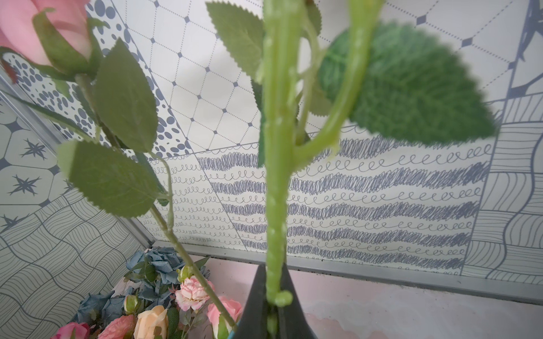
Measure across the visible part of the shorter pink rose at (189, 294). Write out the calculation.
Physical size ≈ 4.9 cm
Edges: (182, 284), (198, 308)
Size in the image = √((198 - 182)² + (308 - 284)²) = 29 px
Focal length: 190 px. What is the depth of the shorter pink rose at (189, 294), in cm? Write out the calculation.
Distance = focal length × physical size / size in the image = 190 × 4.9 / 29 = 32.1 cm
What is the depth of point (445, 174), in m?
0.23
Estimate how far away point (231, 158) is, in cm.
33.7
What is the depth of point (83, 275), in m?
0.51
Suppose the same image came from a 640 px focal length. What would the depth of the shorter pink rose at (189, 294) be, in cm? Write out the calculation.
Distance = focal length × physical size / size in the image = 640 × 4.9 / 29 = 108.1 cm
